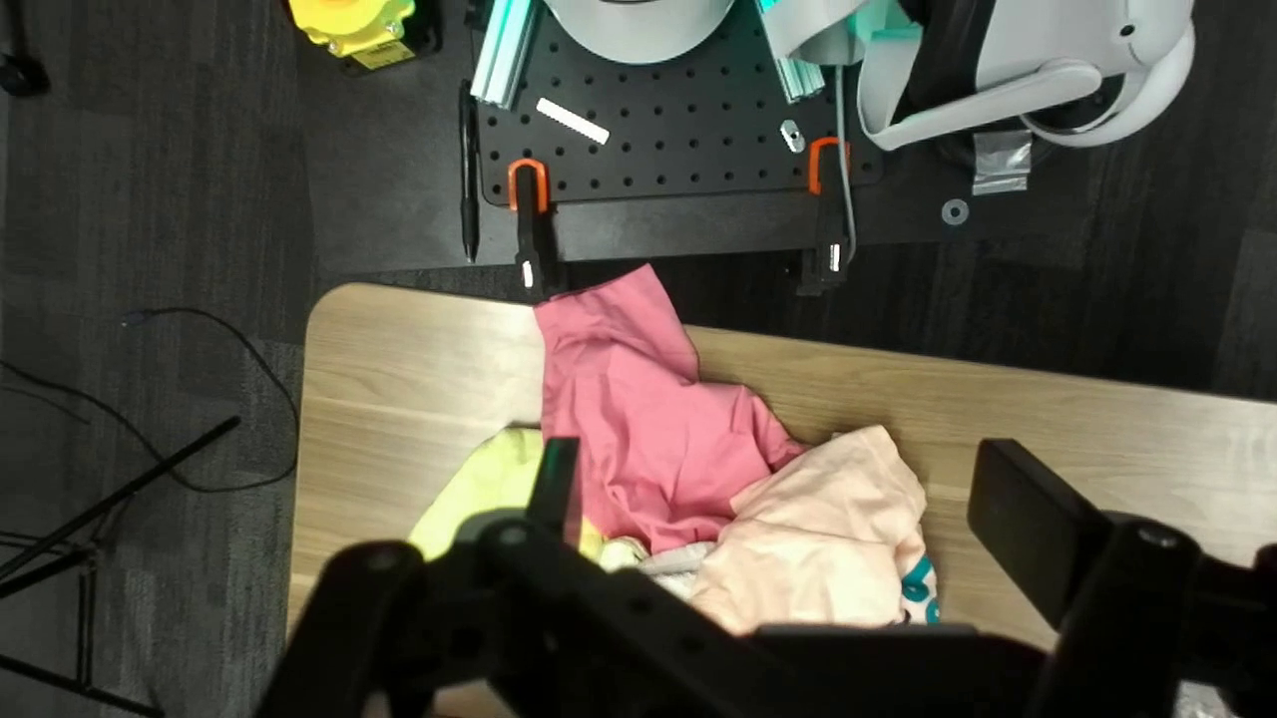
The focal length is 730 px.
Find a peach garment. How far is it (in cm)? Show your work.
Location: (818, 554)
Endpoints: (718, 540), (918, 522)
Apparent size = sqrt((918 - 718)^2 + (540 - 522)^2) = 201 px
True size ≈ 15.9 cm
Depth = focal length * true size / apparent size = 730 * 15.9 / 201 = 57.7 cm
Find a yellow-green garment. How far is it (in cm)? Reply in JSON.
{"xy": [494, 480], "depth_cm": 63.4}
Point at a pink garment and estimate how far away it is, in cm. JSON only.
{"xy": [684, 440], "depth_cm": 60.8}
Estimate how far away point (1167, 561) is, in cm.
10.8
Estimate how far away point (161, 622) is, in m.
1.538
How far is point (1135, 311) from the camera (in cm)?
125.5
